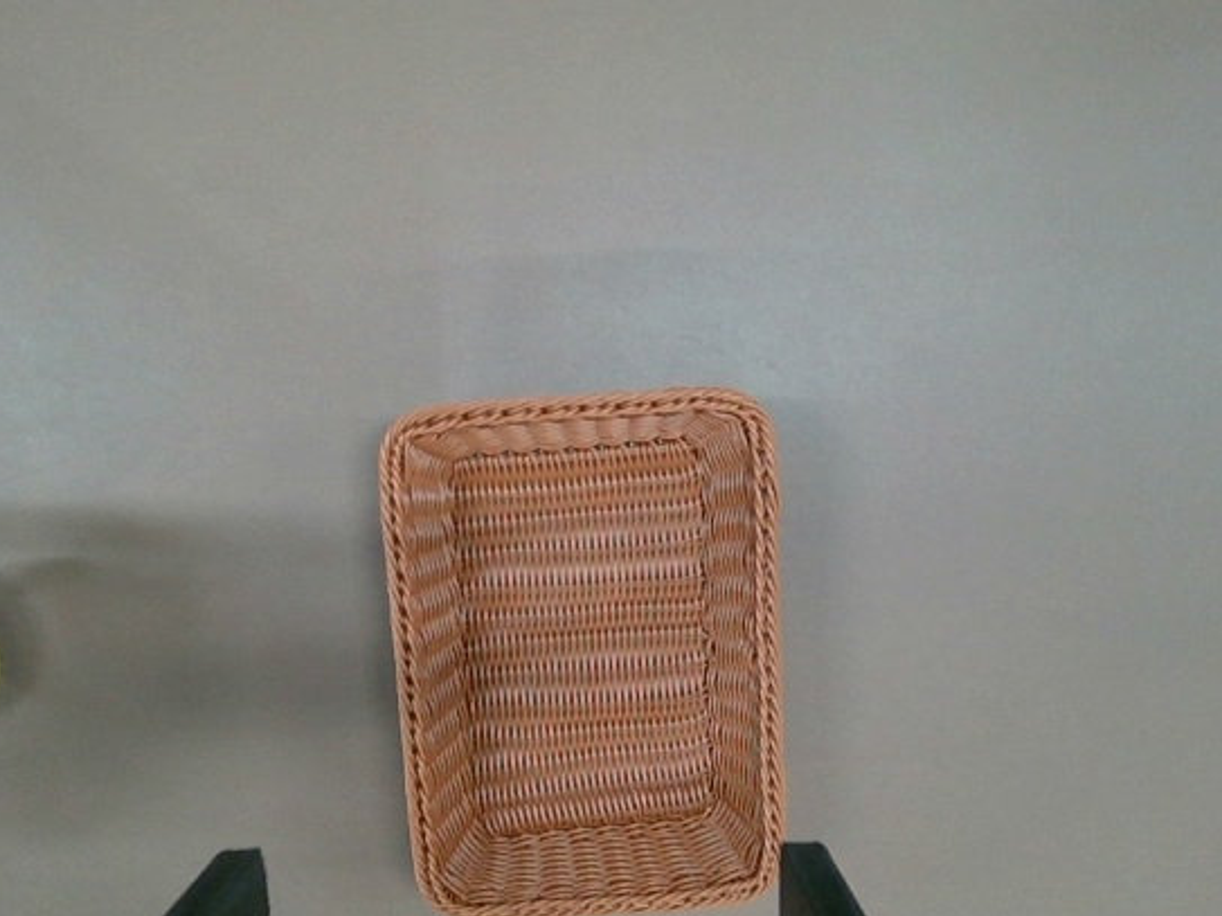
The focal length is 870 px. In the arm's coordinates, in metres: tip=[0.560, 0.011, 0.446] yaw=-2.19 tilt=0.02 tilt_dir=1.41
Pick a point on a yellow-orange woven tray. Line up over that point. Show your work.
Yellow-orange woven tray: at (583, 541)
Spot straight below the gripper: (569, 551)
Error right in the image ≈ 0.010 m
Error up in the image ≈ 0.007 m
Image right, in the arm's axes = (cos(yaw), sin(yaw)) = (cos(-2.19), sin(-2.19)) = (-0.580, -0.814)
Image up, in the arm's axes = (-sin(yaw), cos(yaw)) = (0.814, -0.580)
Move = error right × image right + error up × image up = 0.010 × (-0.580, -0.814) + 0.007 × (0.814, -0.580) = (0.000, -0.012) m
Goal = tip + move = (0.560, 0.011) + (0.000, -0.012) = (0.560, -0.001) m
Length of the move = √(0.000² + (-0.012)²) = 0.012 m
Lined up before the move (within 0.02 m)? 0.012 < 0.02, so yes
